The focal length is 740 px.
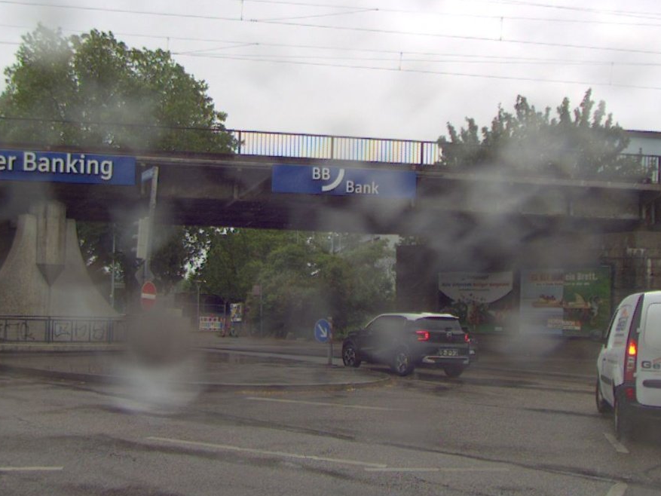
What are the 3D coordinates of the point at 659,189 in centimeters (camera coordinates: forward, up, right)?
(2897, 201, 1198)

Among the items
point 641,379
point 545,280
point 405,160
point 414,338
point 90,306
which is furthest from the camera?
point 545,280

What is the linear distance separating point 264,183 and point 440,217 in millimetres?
8671

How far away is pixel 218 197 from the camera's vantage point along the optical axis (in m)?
29.5

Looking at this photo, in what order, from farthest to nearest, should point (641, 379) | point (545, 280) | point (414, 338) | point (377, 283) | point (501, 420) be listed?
point (377, 283) > point (545, 280) > point (414, 338) > point (501, 420) > point (641, 379)

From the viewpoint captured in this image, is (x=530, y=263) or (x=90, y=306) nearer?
(x=90, y=306)

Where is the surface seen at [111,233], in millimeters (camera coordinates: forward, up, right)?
(49408, 992, -14957)

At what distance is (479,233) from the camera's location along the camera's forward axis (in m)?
34.3

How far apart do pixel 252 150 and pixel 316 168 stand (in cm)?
238

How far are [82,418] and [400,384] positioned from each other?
285 inches

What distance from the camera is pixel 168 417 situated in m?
9.78

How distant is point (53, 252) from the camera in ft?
78.9

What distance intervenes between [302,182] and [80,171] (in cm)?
738

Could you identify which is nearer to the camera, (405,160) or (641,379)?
(641,379)

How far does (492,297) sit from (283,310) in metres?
14.1

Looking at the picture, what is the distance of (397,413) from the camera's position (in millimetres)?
10729

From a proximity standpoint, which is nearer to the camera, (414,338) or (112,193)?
(414,338)

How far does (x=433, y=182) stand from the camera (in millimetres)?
27737

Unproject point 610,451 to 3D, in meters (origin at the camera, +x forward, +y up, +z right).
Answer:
(8.58, -2.19, 3.11)

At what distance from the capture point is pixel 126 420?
9.26 meters

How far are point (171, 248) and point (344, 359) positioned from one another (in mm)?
33871

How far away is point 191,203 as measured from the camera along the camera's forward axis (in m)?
29.1

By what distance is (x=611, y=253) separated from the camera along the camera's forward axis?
29028mm
